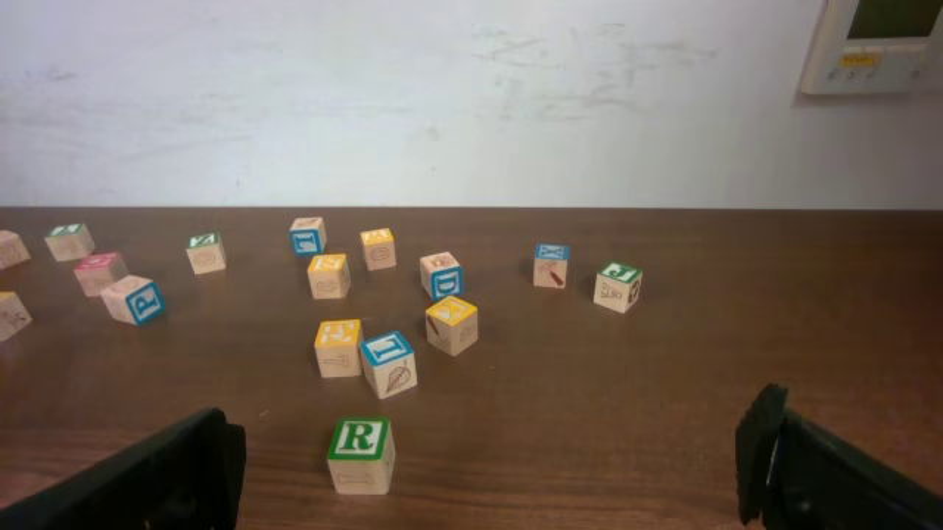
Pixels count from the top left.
Q1. Is the green-bordered cube at column 361, row 454 too wide to go between the gripper's fingers at their full opening of 8.4 cm?
A: No
B: Yes
A1. A

Q2. The green-bordered cube at column 361, row 454 remains still. In the picture, must the yellow-faced cube at column 450, row 315 travel down or up to get to it?
A: up
B: down
A2. B

Q3. Is the width of the yellow-faced cube at column 450, row 315 greater than 8.7 cm?
A: Yes
B: No
A3. B

